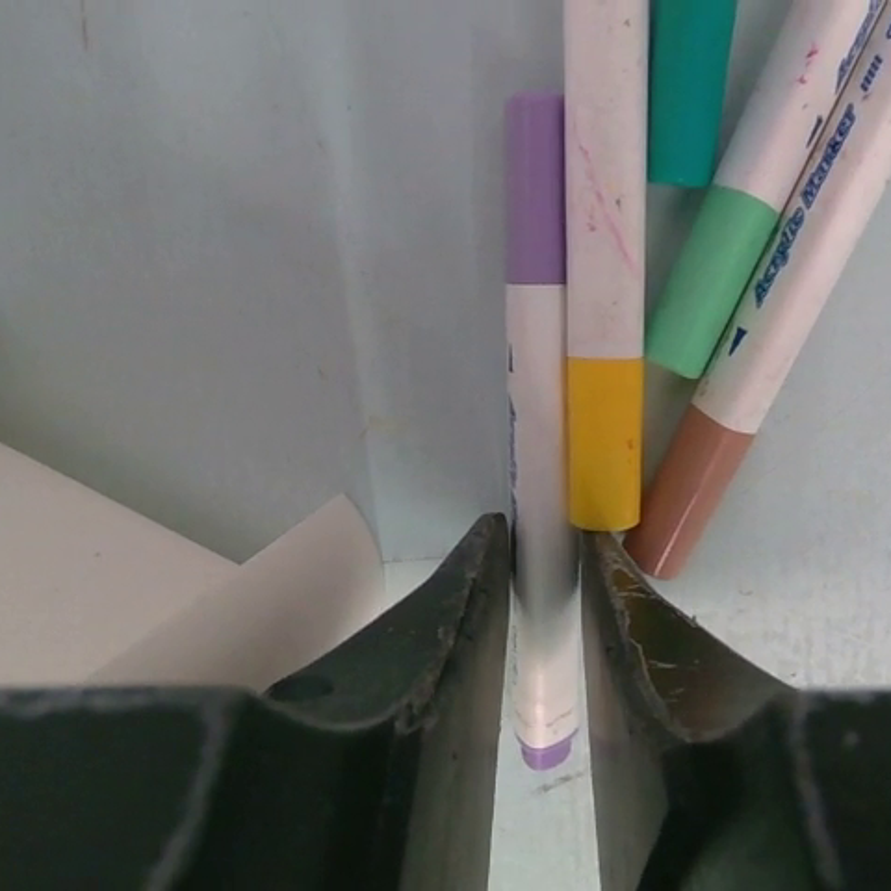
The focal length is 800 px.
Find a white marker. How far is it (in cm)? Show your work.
Position in the image: (546, 639)
Edges: (536, 93), (548, 767)
Span in pixels = √((548 - 536)² + (767 - 93)²) = 674 px
Real span ≈ 12.1 cm
Depth = focal length · real span / span in pixels = 800 · 12.1 / 674 = 14.4 cm
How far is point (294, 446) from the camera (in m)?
0.157
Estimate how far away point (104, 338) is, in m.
0.157
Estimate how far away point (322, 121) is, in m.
0.142
